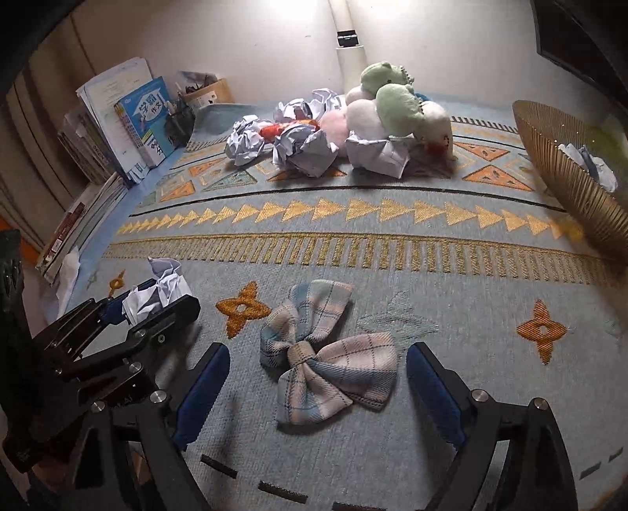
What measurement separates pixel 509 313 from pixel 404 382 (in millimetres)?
78

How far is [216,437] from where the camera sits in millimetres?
109

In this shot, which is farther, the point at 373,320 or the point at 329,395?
the point at 373,320

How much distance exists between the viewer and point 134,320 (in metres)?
0.122

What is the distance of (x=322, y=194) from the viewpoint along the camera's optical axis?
0.672ft

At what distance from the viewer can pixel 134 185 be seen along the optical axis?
1.354 feet

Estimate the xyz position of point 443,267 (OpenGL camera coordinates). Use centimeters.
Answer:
(8.0, 0.7, -13.8)

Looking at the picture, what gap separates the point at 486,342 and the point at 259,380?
0.129 meters

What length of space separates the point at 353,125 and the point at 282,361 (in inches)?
8.06

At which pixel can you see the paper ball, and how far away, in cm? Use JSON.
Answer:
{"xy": [157, 290], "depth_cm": 13.6}

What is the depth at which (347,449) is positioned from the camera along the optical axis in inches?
3.76

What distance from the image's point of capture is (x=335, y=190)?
204mm

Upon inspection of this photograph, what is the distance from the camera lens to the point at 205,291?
0.173 m

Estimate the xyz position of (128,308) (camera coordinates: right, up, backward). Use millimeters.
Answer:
(-125, -20, -124)

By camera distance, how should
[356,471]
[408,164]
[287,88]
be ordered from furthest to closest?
[287,88] → [408,164] → [356,471]

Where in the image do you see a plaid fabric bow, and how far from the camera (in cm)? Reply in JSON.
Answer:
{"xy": [329, 362], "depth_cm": 11.0}

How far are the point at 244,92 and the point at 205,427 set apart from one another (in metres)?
0.569

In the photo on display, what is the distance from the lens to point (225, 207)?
0.232 metres

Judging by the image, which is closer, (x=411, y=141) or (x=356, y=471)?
(x=356, y=471)
